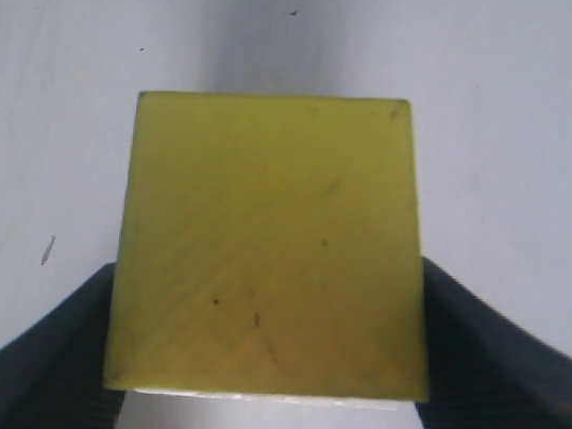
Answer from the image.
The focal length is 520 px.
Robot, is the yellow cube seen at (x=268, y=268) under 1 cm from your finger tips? No.
